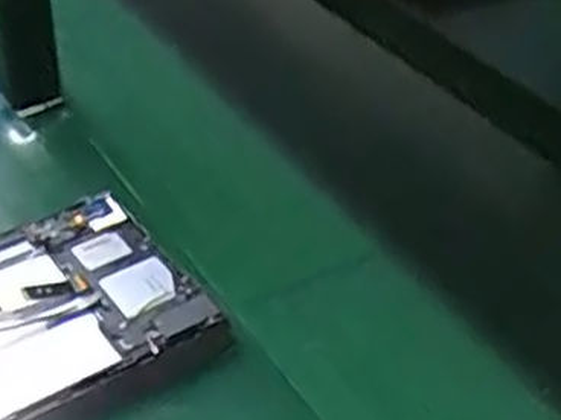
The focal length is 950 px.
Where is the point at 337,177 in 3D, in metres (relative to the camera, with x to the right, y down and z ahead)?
(0.066, -0.038, 1.113)

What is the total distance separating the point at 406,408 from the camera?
55.7 cm

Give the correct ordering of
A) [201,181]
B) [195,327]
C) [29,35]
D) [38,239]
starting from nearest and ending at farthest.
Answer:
1. [195,327]
2. [38,239]
3. [29,35]
4. [201,181]

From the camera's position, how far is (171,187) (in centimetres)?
103.2

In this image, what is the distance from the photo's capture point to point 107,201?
63.2 centimetres

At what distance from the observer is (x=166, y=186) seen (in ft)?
3.372

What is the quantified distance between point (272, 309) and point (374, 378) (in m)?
0.078

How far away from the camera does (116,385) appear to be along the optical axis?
0.526m

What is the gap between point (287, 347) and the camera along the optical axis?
1.891 feet

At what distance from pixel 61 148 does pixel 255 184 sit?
35.5 centimetres

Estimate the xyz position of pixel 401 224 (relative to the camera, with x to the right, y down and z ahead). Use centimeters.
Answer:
(14.5, 1.8, 115.2)

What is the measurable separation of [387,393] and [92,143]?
0.328 metres

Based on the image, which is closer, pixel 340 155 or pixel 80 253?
pixel 80 253

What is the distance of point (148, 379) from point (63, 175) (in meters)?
0.252

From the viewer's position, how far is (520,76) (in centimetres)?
107.7

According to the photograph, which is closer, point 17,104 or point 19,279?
point 19,279

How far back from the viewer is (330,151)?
109.6 cm

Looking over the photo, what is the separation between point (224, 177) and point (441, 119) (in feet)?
0.887

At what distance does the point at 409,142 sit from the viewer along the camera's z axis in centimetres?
112.6

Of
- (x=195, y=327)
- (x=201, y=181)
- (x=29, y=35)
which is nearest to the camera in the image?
(x=195, y=327)

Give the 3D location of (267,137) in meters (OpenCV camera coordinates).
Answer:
(-0.015, -0.080, 1.060)

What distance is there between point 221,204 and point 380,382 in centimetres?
52.8
